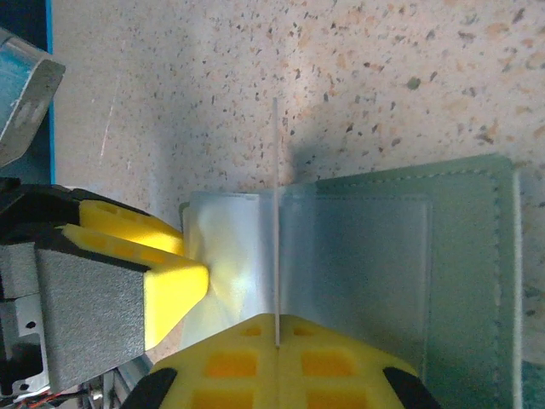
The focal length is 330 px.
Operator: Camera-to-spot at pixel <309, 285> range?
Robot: It's roughly 11.7 cm from the lens.
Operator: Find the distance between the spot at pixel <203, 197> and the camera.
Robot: Looks like 15.4 cm.
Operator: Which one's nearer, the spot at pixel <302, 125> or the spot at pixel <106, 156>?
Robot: The spot at pixel <302, 125> is nearer.
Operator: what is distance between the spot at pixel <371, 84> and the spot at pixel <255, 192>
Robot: Around 6.6 cm.
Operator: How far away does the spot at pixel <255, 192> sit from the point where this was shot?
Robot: I'd estimate 14.6 cm.
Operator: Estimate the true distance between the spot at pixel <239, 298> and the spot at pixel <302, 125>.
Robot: ~7.4 cm
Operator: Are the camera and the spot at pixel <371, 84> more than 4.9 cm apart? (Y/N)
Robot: Y
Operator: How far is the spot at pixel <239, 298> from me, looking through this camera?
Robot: That's 13.9 cm.
